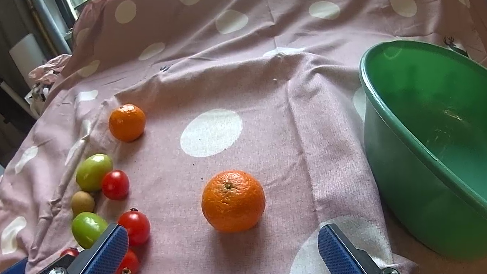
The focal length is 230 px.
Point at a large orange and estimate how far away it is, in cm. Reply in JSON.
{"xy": [234, 200], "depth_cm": 13.8}
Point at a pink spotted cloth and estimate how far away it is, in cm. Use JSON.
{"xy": [238, 53], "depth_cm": 34.4}
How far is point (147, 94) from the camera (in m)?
0.292
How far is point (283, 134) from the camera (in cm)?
20.1
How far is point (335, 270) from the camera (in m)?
0.086
